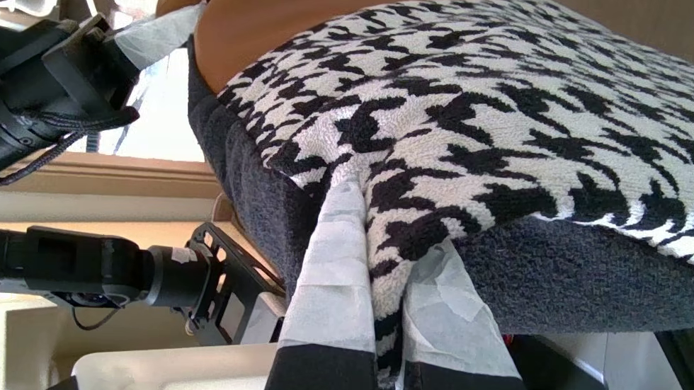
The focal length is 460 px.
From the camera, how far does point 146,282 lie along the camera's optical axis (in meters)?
0.673

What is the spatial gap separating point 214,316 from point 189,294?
0.176 ft

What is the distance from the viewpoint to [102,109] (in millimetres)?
309

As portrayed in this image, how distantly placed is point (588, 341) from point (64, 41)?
22.80 inches

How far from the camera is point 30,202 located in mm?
1405

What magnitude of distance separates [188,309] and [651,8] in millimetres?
856

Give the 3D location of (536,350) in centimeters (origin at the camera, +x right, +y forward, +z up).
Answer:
(23.5, 56.5, -19.3)

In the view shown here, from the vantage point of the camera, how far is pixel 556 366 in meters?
0.544

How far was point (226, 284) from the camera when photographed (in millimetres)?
720

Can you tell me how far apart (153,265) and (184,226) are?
1077mm

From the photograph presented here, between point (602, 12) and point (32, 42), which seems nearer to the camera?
point (32, 42)

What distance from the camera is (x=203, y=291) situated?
0.726 metres

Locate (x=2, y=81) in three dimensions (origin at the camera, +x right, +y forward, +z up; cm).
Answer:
(-24.4, 31.4, 8.0)

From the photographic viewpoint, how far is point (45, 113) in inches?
12.52

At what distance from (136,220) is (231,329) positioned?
3.648ft

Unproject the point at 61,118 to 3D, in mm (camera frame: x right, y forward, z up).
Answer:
(-204, 318, 55)

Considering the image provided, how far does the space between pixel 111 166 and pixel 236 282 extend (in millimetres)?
1086

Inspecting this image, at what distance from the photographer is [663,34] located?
0.700 meters

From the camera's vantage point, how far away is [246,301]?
0.676m
